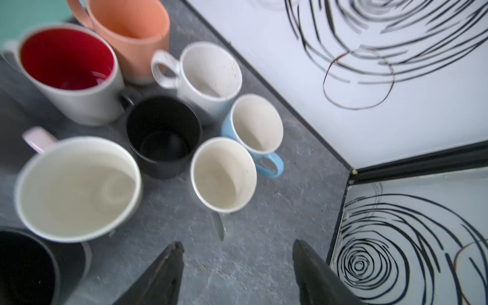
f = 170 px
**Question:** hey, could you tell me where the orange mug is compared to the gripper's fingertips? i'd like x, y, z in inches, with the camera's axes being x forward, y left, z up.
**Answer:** (6.4, 6.3, 9.1)

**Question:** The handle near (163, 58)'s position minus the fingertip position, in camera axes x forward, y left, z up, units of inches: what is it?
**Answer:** (5.2, 3.8, 6.5)

